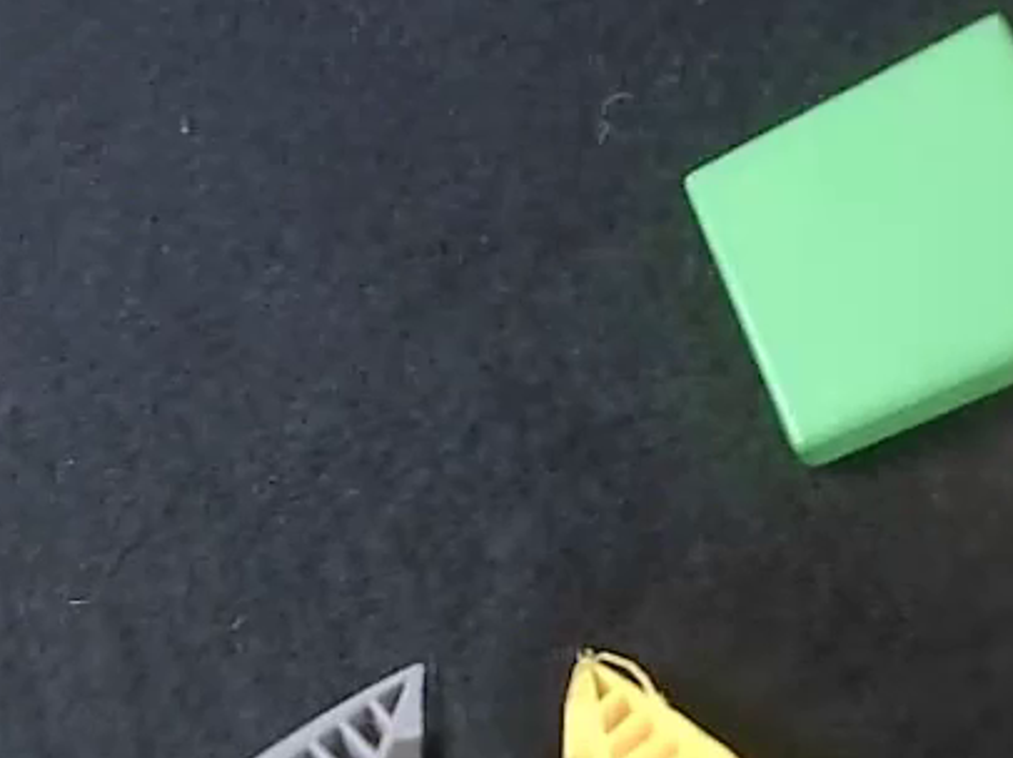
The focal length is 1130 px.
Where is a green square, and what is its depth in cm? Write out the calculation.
Position in the image: (919, 233)
Edge pixels: (837, 96), (987, 395)
Apparent span = sqrt((987 - 837)^2 + (395 - 96)^2) = 335 px
Actual span ≈ 3.6 cm
Depth = focal length * actual span / apparent span = 1130 * 3.6 / 335 = 12.1 cm
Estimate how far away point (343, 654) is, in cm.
14.7
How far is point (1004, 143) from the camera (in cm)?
11.4
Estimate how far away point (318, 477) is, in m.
0.155
